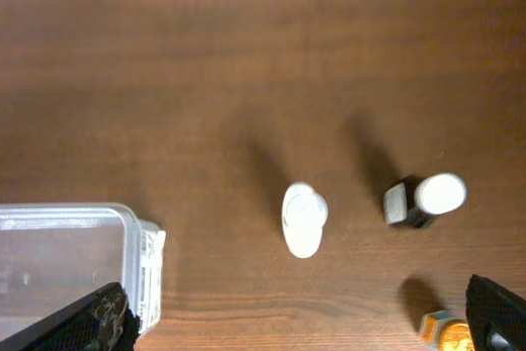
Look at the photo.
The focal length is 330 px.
Q1. The white bottle at (303, 220) width?
A1. Somewhere near 33 mm.

Q2. Range to the white cap at (423, 198)?
A2. Somewhere near 263 mm.

Q3. Quick one: the small yellow jar at (443, 334) or the white bottle at (303, 220), which is farther out from the camera?
A3. Probably the small yellow jar.

